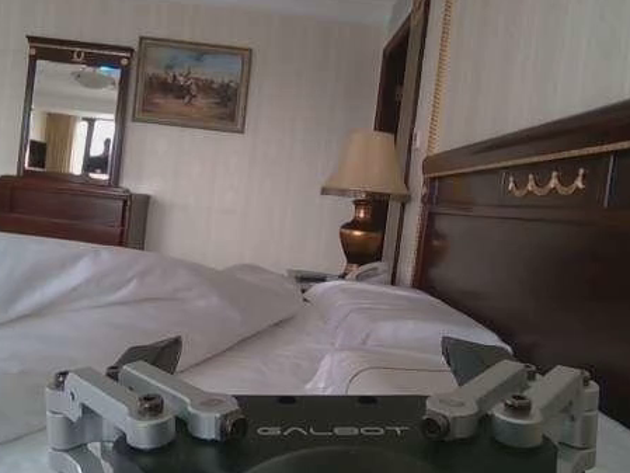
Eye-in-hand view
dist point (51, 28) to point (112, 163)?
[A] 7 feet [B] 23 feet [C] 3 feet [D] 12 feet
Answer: C
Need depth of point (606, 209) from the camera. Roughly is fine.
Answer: 3 feet
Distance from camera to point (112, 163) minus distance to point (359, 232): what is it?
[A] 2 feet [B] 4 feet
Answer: B
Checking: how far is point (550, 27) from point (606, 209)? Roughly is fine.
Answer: 2 feet
